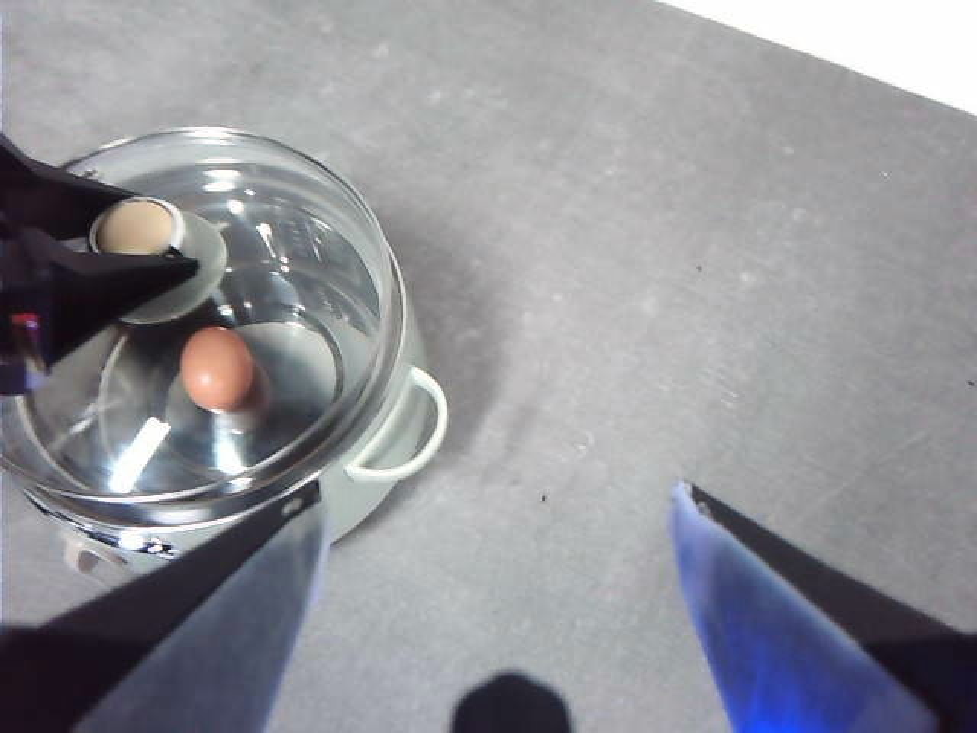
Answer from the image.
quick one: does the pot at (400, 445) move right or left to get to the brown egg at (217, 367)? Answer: left
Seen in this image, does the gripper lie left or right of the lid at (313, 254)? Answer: right
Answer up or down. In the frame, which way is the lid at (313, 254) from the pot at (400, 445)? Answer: up
